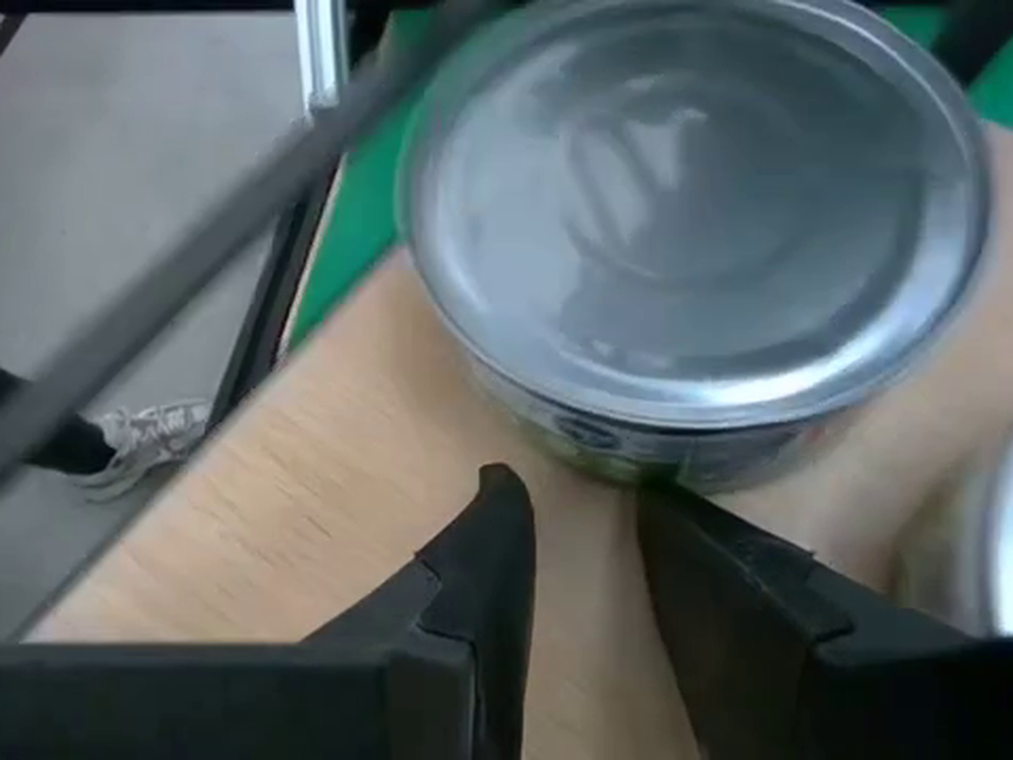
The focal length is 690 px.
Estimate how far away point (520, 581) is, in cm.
8.3
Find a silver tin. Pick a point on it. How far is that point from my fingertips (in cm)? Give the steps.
Where the fingertips would meet: pixel (596, 502), depth ≈ 10.9 cm
Silver tin: pixel (697, 180), depth ≈ 9.1 cm
Ahead = object depth − fingertip depth = 9.1 − 10.9 = -1.8 cm
Right of the fingertips ≈ 1.2 cm
Down from the fingertips ≈ -4.6 cm
Straight-line distance = √(ahead² + right² + down²) = √((-1.8)² + 1.2² + (-4.6)²) = 5.1 cm
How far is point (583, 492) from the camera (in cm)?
11.1
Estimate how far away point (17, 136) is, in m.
1.415
